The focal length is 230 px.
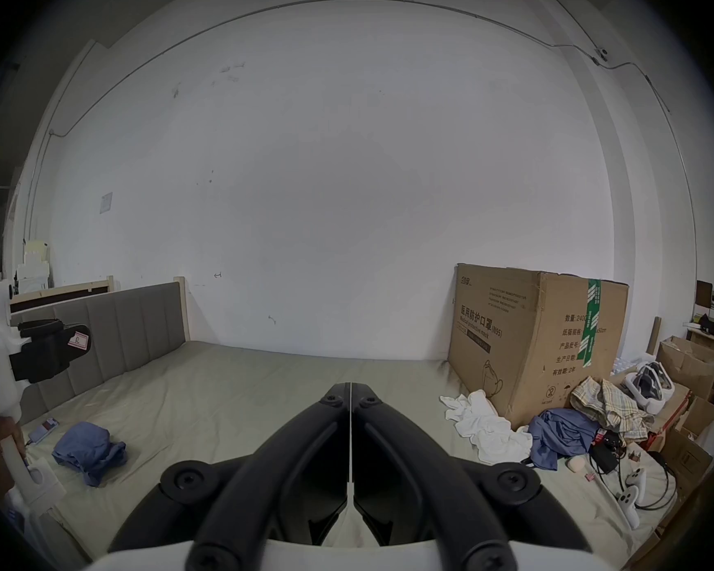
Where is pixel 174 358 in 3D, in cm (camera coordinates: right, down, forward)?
(-91.5, 36.0, 89.3)

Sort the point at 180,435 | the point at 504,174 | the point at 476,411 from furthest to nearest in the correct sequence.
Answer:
the point at 504,174 → the point at 476,411 → the point at 180,435

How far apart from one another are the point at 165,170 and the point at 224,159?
1.686ft

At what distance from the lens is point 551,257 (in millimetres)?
1057

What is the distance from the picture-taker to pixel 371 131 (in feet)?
3.364

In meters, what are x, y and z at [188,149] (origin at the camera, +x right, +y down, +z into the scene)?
(-1.061, -0.872, 1.056)

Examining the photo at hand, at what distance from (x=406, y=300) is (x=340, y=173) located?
70.6 cm

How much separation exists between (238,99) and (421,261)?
147.8 cm

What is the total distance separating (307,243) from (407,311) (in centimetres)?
59.2

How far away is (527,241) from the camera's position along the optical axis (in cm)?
105.3

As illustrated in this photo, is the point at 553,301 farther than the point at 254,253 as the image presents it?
No

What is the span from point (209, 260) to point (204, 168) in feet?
1.853

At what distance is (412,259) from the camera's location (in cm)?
109.6

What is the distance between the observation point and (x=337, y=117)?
1.023 metres

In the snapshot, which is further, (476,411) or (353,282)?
(353,282)

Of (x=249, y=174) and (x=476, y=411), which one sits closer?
(x=476, y=411)

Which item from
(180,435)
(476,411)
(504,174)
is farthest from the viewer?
(504,174)

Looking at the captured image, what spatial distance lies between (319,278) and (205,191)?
86.4 centimetres

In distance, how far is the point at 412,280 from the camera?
110.8 centimetres

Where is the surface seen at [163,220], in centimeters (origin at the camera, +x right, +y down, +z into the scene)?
(-122.8, -42.7, 111.0)

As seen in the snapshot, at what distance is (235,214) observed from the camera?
110.2cm

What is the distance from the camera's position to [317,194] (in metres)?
1.076

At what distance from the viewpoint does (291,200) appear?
1084mm
